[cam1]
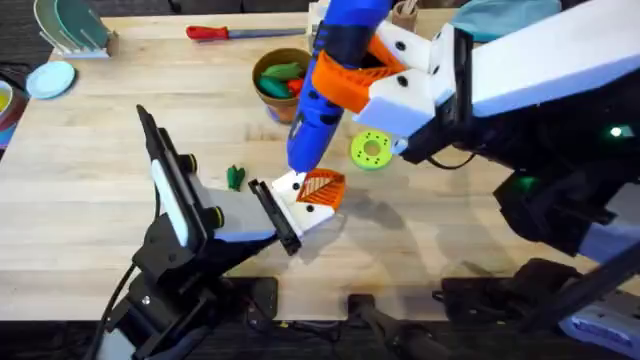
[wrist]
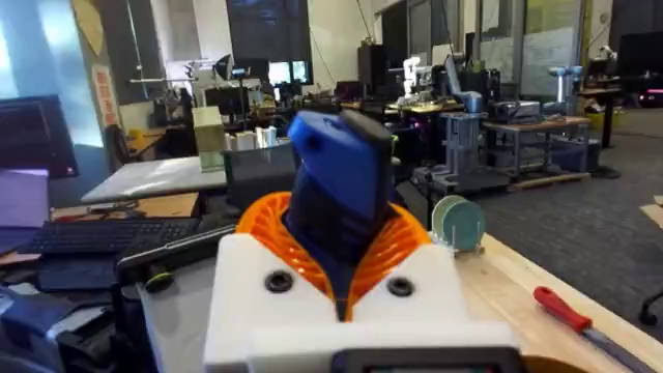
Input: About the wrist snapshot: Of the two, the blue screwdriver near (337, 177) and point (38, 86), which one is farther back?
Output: Point (38, 86)
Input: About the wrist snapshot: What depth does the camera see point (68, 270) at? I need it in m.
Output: About 0.93 m
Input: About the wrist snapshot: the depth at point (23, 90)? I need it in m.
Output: About 2.60 m
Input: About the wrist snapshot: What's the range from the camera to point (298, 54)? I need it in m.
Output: About 6.02 m
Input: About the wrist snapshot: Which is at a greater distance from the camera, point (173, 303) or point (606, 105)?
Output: Point (606, 105)
